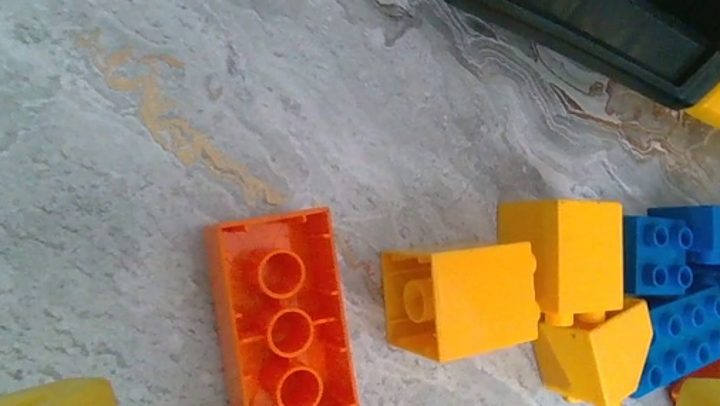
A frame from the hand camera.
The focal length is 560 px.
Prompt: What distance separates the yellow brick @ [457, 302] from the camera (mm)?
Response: 164mm

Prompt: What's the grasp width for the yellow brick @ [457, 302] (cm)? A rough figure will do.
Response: 3cm

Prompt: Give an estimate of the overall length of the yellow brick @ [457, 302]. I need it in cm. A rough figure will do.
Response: 5cm

